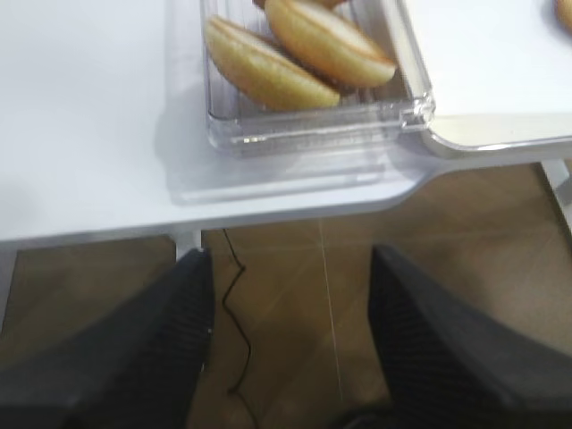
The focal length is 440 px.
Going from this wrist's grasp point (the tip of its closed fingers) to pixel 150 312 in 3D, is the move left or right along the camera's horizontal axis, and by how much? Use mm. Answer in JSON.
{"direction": "left", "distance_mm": 27}

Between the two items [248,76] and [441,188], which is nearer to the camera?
[248,76]

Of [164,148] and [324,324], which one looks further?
[324,324]

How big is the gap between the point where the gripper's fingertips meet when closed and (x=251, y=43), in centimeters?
16.9

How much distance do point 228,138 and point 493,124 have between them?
18.7 centimetres

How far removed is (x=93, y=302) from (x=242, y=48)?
3.080 feet

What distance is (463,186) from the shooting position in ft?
3.817

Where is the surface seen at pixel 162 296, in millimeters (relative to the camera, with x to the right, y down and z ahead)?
(-25, 21, 89)

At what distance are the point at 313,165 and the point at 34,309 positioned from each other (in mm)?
964

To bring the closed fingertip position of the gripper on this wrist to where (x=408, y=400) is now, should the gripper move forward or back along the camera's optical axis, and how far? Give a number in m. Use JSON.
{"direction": "back", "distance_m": 0.031}

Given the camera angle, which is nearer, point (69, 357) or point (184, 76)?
point (69, 357)

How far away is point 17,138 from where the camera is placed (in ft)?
1.004

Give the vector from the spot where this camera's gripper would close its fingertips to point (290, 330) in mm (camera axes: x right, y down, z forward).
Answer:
(6, 277, 862)

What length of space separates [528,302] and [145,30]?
103.2cm

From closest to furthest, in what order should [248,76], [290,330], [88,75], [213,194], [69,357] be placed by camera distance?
[69,357] < [248,76] < [213,194] < [88,75] < [290,330]

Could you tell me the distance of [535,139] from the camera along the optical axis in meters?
0.294

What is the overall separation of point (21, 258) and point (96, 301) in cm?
22.7

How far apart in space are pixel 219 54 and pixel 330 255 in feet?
2.812

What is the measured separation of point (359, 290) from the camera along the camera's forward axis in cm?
102.6

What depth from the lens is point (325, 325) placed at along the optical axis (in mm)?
989

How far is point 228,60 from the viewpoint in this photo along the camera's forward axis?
24.4 centimetres

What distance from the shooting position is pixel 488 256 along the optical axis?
3.535 feet

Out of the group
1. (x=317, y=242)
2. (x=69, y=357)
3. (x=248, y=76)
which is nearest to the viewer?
(x=69, y=357)

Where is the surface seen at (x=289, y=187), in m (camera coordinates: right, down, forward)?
(0.001, -0.005, 0.291)

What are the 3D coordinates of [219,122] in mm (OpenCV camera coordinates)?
(-38, -41, 248)

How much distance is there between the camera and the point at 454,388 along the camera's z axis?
0.218 feet

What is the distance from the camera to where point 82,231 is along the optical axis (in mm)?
276
